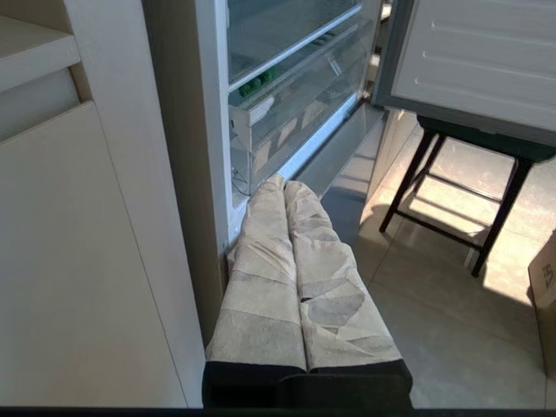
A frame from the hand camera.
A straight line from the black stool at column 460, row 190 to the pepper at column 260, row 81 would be 164.7cm long.
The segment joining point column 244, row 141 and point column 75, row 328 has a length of 27.5cm.
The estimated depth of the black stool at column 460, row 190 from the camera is 186.9cm.
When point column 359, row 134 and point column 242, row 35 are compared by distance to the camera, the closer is point column 242, row 35.
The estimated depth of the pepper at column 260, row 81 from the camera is 47.7cm.
